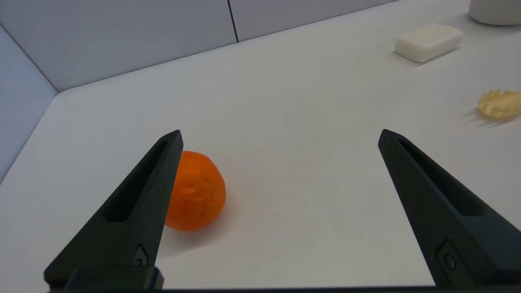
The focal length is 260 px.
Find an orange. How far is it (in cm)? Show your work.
Position in the image: (196, 191)
Edges: (191, 231), (207, 157)
Span in pixels = sqrt((207 - 191)**2 + (231 - 157)**2) = 76 px
Actual span ~ 7.1 cm
Depth = focal length * actual span / span in pixels = 260 * 7.1 / 76 = 24.3 cm
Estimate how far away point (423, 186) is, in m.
0.088
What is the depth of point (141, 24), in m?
0.540
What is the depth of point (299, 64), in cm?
48.4
